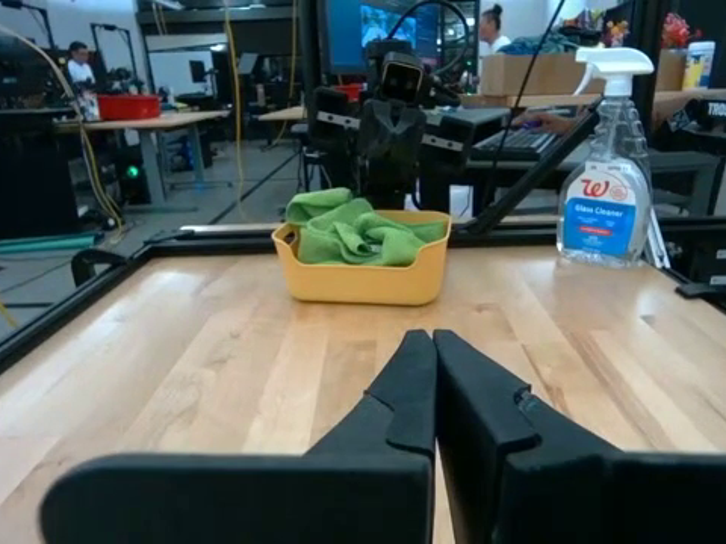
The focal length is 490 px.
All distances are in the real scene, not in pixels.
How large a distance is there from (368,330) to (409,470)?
488 millimetres

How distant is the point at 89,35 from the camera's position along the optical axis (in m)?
4.742

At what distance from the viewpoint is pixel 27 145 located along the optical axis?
3974 millimetres

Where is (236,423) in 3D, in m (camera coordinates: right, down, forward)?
(-0.099, 0.119, 0.387)

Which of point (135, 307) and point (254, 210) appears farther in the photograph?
point (254, 210)

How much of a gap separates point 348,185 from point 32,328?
0.444 metres

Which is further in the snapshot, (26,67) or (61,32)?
(61,32)

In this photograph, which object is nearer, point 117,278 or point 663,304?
point 663,304

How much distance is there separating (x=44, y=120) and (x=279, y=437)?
454.2 centimetres

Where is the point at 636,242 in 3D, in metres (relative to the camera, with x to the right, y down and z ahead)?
(0.369, -0.040, 0.642)

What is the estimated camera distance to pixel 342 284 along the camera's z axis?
57.0 centimetres

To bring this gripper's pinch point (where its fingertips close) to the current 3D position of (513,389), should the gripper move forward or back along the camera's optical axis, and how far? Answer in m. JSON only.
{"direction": "back", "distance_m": 0.034}

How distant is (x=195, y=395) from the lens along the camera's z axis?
16.79 inches

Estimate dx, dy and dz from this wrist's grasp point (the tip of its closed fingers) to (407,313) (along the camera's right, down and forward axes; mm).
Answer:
(36, 27, 447)

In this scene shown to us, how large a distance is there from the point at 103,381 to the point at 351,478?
49.0 centimetres

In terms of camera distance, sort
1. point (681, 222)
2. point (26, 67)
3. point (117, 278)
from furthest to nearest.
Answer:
point (26, 67) > point (681, 222) > point (117, 278)

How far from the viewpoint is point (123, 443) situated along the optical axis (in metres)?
0.372

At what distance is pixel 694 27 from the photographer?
99.52 inches

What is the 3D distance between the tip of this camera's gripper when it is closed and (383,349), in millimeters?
377

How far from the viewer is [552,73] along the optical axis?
7.125ft

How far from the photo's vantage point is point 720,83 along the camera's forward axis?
2.562 m

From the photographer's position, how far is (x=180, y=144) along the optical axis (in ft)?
18.719

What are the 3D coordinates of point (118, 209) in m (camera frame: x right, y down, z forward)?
(-2.298, -0.591, 4.721)

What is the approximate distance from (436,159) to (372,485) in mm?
587

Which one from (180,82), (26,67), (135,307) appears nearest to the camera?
(135,307)

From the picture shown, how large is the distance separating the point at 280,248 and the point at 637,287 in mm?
438

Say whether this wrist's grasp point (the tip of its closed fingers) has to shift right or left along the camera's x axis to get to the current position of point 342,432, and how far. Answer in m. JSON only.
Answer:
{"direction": "left", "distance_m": 0.018}
